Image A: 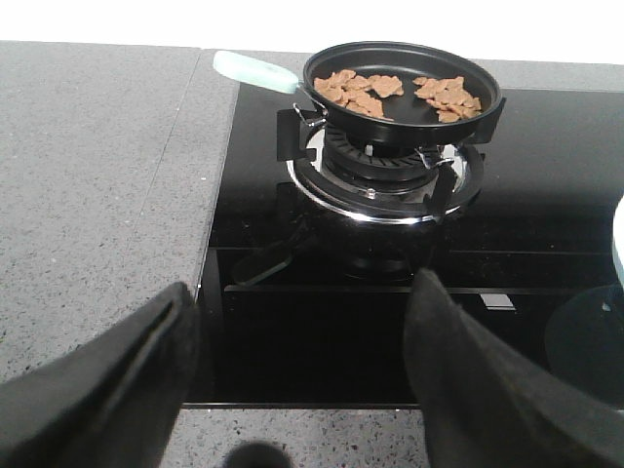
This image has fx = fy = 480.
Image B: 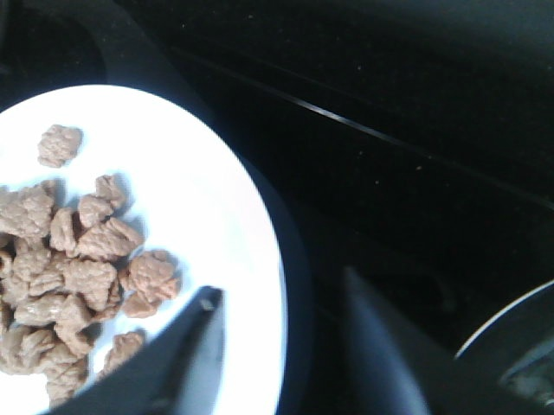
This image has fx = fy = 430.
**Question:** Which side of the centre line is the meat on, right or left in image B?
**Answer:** Left

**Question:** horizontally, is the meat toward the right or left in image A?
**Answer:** Right

